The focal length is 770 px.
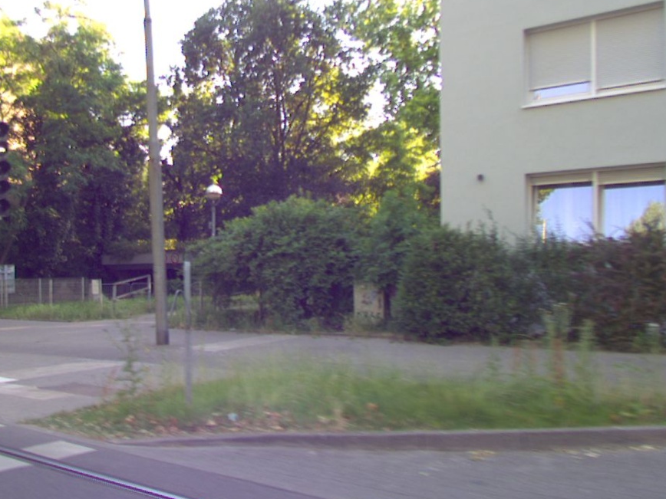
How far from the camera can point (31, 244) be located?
35832 mm

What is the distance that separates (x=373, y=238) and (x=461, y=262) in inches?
108

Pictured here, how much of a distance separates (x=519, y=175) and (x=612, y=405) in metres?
9.23

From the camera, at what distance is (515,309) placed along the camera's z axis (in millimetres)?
14448

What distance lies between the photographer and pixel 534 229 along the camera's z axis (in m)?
14.9

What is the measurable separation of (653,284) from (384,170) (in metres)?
32.8

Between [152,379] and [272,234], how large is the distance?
9561 mm

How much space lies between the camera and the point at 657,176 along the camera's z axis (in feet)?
50.2

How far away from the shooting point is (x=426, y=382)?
750 centimetres

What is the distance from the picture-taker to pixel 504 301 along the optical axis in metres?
14.6

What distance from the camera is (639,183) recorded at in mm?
15833

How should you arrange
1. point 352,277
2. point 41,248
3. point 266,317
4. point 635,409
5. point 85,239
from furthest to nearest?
point 85,239, point 41,248, point 266,317, point 352,277, point 635,409

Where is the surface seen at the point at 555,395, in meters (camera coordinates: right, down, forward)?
(1.98, 1.31, 7.59)

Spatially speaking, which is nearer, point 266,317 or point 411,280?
point 411,280

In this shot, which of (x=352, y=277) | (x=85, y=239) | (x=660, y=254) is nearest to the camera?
(x=660, y=254)

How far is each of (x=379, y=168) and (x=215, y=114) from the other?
13724 millimetres

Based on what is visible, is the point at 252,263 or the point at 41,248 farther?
the point at 41,248

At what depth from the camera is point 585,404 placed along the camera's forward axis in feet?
24.5

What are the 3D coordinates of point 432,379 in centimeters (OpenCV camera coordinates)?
(93, 124, 779)

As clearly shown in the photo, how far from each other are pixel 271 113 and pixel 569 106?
2201 cm

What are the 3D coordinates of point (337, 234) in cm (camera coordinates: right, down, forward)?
(5, -34, 1811)

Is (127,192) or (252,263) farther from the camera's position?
(127,192)

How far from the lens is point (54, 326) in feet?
63.9
